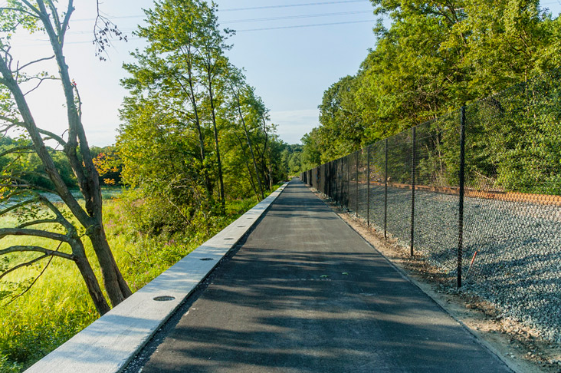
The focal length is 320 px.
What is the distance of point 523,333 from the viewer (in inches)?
127

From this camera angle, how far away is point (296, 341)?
3.24m

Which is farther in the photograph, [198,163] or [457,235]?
[198,163]

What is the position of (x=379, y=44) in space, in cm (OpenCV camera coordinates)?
(735, -1046, 2402)

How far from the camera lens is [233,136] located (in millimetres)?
28361

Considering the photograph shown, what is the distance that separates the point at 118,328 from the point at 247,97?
2657 cm

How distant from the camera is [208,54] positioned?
17.8 metres

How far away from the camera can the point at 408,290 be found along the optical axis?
15.4 ft

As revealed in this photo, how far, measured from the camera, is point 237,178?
103 ft

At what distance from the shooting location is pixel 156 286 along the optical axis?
521cm

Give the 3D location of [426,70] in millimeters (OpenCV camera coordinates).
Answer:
(9141, -7264, 20244)

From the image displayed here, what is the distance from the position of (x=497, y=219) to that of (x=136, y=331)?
499 cm

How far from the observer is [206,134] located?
21986 mm

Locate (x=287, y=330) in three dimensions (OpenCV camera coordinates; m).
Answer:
(0.07, 1.57, 3.51)

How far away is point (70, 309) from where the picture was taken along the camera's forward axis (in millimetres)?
8651

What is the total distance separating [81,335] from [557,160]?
522 centimetres

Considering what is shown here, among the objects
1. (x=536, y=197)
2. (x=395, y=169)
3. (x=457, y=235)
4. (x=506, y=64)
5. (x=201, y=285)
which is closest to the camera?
(x=536, y=197)

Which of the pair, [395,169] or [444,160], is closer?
[444,160]

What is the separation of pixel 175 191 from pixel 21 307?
9025mm

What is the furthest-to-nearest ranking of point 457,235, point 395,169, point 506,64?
point 506,64 → point 395,169 → point 457,235

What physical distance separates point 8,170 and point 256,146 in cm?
3199

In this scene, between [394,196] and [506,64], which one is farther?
[506,64]

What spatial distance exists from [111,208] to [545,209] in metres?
25.2
